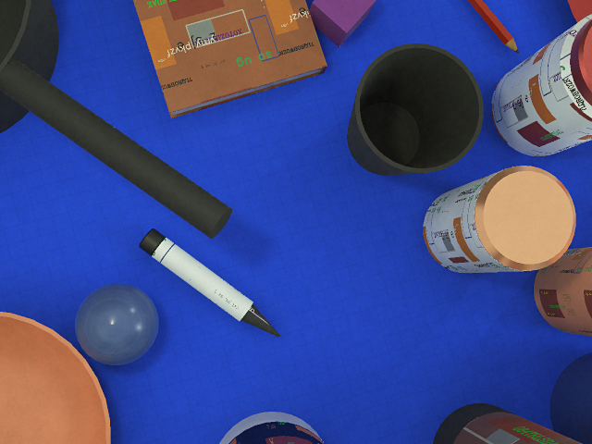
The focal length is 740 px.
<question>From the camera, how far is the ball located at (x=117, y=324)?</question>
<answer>The depth is 49 centimeters.</answer>
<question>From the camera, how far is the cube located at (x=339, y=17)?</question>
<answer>The depth is 54 centimeters.</answer>
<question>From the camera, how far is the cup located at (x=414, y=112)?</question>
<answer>The depth is 57 centimeters.</answer>
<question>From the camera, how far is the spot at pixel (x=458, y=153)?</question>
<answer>The depth is 48 centimeters.</answer>
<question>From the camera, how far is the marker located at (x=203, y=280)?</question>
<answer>The depth is 53 centimeters.</answer>
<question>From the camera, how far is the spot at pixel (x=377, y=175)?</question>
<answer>The depth is 57 centimeters.</answer>
